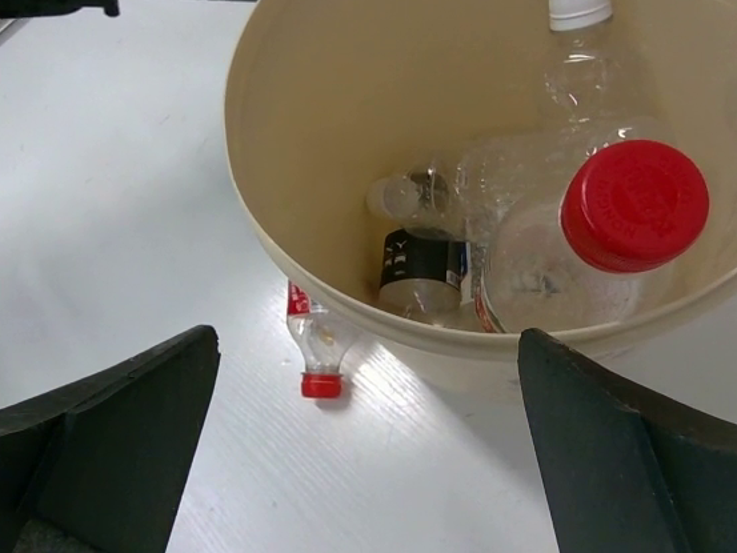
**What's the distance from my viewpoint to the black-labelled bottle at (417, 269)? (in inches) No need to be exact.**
Looks like 14 in.

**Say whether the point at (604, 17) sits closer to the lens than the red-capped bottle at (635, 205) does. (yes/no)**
no

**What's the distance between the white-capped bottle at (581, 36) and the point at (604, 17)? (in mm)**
That's roughly 13 mm.

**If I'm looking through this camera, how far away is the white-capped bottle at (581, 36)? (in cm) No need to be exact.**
Depth: 27 cm.

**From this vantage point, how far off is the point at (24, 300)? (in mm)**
Approximately 522 mm.

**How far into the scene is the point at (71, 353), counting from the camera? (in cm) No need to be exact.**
The camera is 49 cm from the point at (71, 353).

